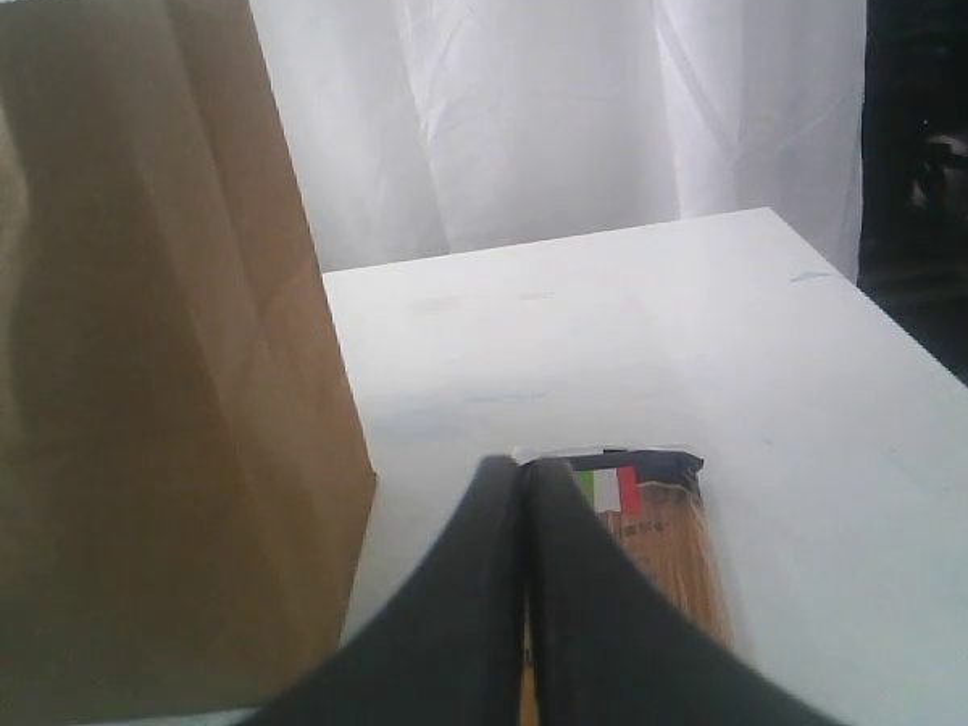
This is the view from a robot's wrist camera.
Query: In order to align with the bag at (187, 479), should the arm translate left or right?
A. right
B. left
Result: B.
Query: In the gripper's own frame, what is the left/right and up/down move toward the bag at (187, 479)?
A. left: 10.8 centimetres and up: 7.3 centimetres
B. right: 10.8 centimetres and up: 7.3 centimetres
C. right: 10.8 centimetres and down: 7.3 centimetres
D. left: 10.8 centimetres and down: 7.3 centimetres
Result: D.
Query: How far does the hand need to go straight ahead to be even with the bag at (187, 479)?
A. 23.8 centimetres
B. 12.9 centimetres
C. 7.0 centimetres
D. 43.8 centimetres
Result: B.
